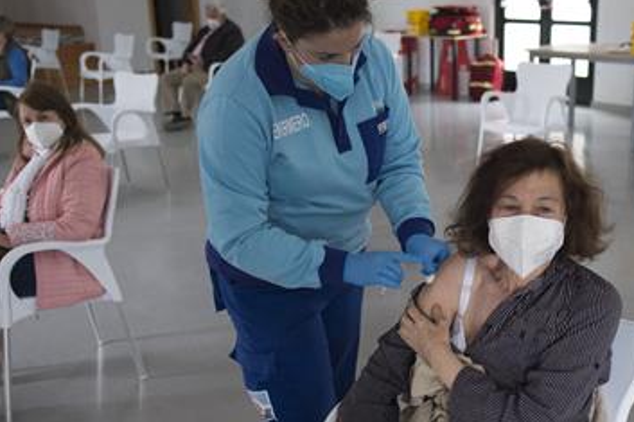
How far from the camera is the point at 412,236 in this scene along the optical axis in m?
1.76

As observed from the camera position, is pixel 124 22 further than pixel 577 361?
Yes

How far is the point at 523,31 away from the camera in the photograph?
915 centimetres

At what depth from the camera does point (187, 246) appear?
453 cm

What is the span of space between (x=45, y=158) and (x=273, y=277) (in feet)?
5.15

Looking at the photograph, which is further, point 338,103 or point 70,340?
point 70,340

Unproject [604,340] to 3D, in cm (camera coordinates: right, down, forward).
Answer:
(51, 23, 139)

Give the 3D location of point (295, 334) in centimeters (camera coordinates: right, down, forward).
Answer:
(-4, 26, 169)

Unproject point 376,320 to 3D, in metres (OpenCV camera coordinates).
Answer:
(0.26, 0.47, 3.44)

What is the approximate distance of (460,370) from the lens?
1398mm

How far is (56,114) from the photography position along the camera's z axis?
9.58 feet

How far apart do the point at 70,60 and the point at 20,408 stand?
29.9 feet

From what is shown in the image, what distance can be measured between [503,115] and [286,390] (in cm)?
472

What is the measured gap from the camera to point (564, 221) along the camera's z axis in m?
1.49

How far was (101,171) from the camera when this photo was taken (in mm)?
2835

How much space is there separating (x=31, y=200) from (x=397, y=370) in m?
1.76

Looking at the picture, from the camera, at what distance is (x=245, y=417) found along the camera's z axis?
2.73m

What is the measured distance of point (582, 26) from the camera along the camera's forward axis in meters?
8.51

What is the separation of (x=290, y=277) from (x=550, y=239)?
509 mm

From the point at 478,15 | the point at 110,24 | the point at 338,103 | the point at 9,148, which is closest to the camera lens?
the point at 338,103

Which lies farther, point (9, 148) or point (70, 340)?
point (9, 148)

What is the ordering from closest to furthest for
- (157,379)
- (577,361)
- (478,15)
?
(577,361) → (157,379) → (478,15)

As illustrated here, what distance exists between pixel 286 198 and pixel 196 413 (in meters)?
1.35
